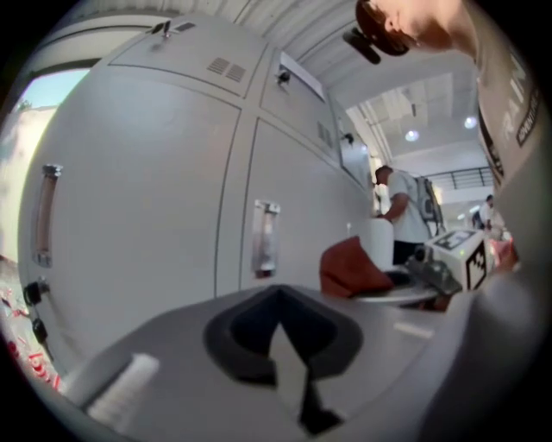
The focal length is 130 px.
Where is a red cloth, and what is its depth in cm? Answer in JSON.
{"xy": [348, 270], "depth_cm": 10.9}
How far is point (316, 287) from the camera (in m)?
0.25
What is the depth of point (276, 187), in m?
0.20
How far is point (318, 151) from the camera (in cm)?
28.9
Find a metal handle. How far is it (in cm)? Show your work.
Position in the image: (265, 217)
Edge pixels: (262, 277), (267, 201)
Apparent size = √((267 − 262)² + (277 − 201)²) = 76 px
Actual size ≈ 11.0 cm
Distance = focal length × actual size ÷ apparent size = 130 × 11.0 ÷ 76 = 18.8 cm
